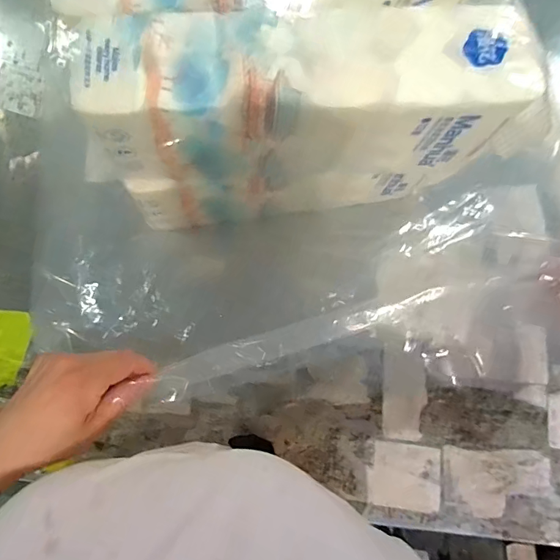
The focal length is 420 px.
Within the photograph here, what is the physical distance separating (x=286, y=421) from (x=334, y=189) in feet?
0.984

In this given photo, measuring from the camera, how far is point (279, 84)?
1.106 feet

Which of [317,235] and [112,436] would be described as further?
[317,235]

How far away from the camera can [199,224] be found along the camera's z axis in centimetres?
55.8

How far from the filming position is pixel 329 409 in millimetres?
536

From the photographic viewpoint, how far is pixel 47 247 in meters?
0.544

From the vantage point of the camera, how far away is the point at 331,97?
0.341 meters

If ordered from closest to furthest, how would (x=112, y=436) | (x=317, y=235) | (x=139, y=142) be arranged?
1. (x=139, y=142)
2. (x=112, y=436)
3. (x=317, y=235)

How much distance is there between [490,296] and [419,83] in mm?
338

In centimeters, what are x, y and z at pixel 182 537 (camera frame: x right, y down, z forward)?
(-5.3, 13.9, 21.9)

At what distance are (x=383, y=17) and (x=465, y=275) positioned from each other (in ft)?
1.145

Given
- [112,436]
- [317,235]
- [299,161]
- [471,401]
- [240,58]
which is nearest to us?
[240,58]

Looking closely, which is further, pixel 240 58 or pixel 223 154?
pixel 223 154

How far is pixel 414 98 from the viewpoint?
344 millimetres

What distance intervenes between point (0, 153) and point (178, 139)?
384mm

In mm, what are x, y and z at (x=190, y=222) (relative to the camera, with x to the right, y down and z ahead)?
(-122, -77, 549)

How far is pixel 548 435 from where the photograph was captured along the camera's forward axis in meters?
0.558

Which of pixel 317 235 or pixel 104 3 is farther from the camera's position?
pixel 317 235

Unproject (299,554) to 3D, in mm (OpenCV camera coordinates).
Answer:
(9, 141, 215)

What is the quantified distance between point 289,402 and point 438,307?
0.771ft

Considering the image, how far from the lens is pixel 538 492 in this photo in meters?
0.540

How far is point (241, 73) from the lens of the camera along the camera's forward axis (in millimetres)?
332

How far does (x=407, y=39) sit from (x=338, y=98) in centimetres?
7.6
